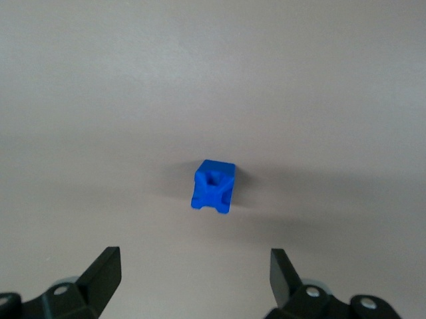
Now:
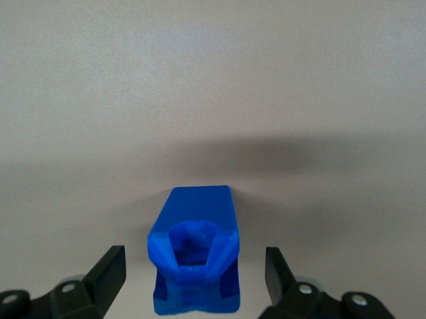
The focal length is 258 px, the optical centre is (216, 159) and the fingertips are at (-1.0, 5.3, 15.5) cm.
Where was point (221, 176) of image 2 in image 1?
[231, 158]
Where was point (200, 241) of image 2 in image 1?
[216, 180]
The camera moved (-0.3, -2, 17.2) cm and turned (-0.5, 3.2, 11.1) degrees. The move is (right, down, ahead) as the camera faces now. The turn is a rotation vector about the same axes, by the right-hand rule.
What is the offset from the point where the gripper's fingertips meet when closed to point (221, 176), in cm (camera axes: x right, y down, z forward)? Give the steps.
Match in image 1: (231, 158)
Lens distortion: small
Without the rotation = (231, 158) rotated by (0.5, -3.2, -11.1) degrees = (216, 154)
Disparity in y = 154 - 176 = -22 px
Pixels from centre = 154 - 159 = -5 px
Depth = (focal length · move down - pixels from centre · move ahead) / disparity = (258 · (-2) - (-5) · 17.2) / (-22) = (-516 - (-86)) / (-22) = -430 / (-22) = 19.5 cm
Right of the camera = (x - centre x) · depth / focal length = (221 - 216) · 19.5 / 258 = 0.4 cm
Down from the camera = (y - centre y) · depth / focal length = (176 - 159) · 19.5 / 258 = 1.3 cm
From the fingertips = (right, down, depth) - fingertips = (0.4, 1.3, 19.5) - (-1.0, 5.3, 15.5) = (1.4, -4.0, 4.0) cm
Would the fingertips close on that exact spot? no
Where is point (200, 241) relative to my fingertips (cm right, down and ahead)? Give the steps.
Match in image 1: (216, 180)
Lens distortion: small
Without the rotation = (216, 180) rotated by (0.5, -3.2, -11.1) degrees = (206, 179)
Disparity in y = 179 - 241 = -62 px
Pixels from centre = 179 - 159 = 20 px
Depth = (focal length · move down - pixels from centre · move ahead) / disparity = (258 · (-2) - 20 · 17.2) / (-62) = (-516 - 344) / (-62) = -860 / (-62) = 13.9 cm
Right of the camera = (x - centre x) · depth / focal length = (200 - 216) · 13.9 / 258 = -0.9 cm
Down from the camera = (y - centre y) · depth / focal length = (241 - 159) · 13.9 / 258 = 4.4 cm
From the fingertips = (right, down, depth) - fingertips = (-0.9, 4.4, 13.9) - (-1.0, 5.3, 15.5) = (0.1, -0.9, -1.6) cm
Would the fingertips close on that exact spot? maybe
